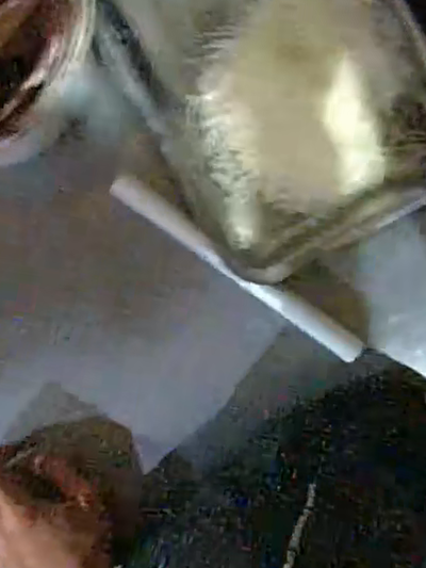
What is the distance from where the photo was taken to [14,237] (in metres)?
0.614

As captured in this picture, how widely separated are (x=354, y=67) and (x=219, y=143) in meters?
0.136

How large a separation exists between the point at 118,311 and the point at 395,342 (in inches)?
10.30

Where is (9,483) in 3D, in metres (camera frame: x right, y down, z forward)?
(-0.160, 0.156, 0.574)

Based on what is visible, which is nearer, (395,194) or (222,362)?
(395,194)

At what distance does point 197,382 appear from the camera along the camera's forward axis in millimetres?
716

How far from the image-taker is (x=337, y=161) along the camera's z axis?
1.962 feet

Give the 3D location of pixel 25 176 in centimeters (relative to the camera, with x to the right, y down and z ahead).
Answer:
(-16.4, -9.5, 61.0)

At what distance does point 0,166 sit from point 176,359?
252 mm

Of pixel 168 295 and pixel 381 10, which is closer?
pixel 381 10

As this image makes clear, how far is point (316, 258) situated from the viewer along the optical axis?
605mm

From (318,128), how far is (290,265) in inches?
4.89

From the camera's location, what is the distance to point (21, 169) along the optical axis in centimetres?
60.9

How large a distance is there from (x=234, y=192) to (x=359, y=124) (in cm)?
12.6

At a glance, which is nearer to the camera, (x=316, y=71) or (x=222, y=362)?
(x=316, y=71)

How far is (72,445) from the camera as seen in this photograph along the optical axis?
57.8 cm

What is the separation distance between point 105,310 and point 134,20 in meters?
0.267

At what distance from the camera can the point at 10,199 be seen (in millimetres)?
610

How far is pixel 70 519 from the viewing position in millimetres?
564

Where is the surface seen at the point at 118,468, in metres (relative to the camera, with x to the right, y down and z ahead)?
(-0.077, 0.152, 0.597)

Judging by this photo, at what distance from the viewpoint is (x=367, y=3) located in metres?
0.576
